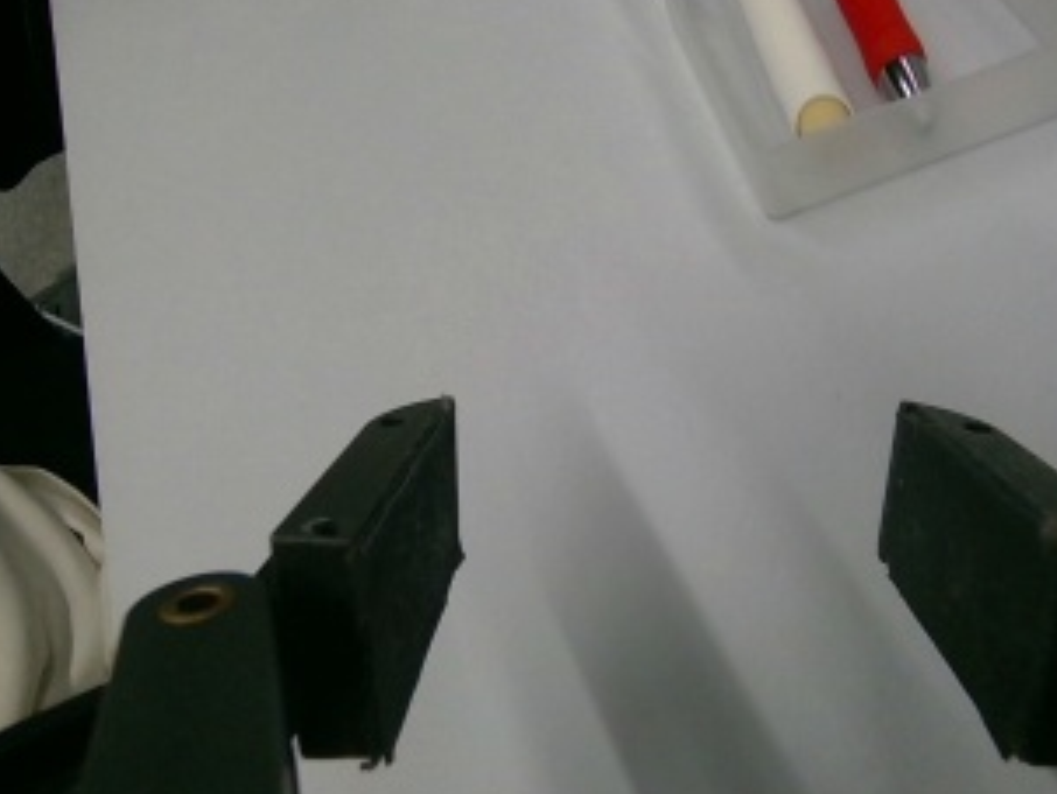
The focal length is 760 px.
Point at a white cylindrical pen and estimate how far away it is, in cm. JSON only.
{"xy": [796, 64], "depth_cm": 16.1}
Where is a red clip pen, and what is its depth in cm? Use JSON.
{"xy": [883, 33], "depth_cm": 15.9}
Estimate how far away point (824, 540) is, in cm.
12.4
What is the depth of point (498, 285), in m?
0.172
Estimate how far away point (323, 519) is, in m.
0.070
